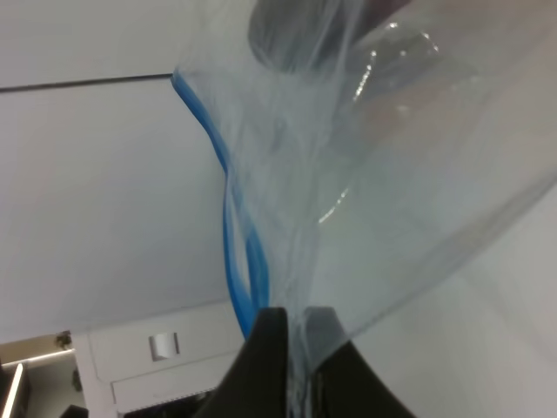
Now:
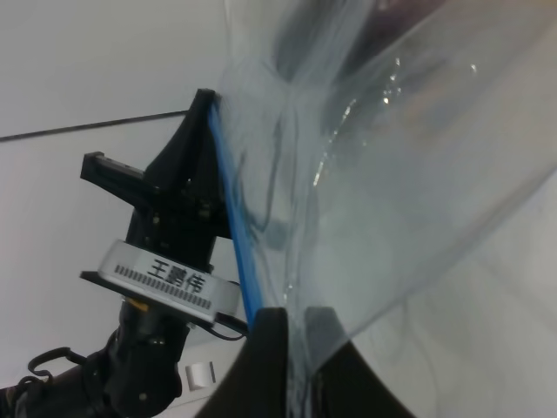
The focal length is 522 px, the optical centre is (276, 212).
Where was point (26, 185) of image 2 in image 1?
out of view
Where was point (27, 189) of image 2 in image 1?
out of view
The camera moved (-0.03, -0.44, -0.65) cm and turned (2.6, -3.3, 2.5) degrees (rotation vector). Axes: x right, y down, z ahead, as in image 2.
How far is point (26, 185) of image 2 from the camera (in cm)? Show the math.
Same point in image 1: out of view, so can't triangulate
Estimated depth ≈ 56.4 cm
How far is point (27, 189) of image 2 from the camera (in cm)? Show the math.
Same point in image 1: out of view, so can't triangulate
Estimated depth ≈ 56.5 cm
